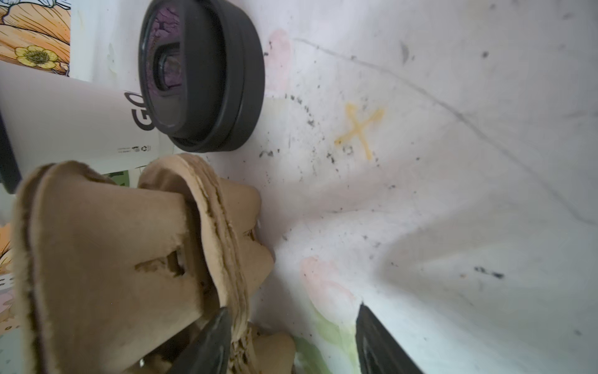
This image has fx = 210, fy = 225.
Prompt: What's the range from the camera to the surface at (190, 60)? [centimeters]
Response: Approximately 10.2cm.

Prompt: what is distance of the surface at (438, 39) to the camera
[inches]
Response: Approximately 3.0in.

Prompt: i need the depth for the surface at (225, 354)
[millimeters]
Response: Close to 83mm.

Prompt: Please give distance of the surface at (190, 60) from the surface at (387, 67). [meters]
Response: Roughly 0.092m in a straight line.

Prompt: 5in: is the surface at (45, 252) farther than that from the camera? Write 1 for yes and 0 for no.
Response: 0

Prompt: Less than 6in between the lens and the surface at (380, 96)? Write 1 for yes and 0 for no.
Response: 1

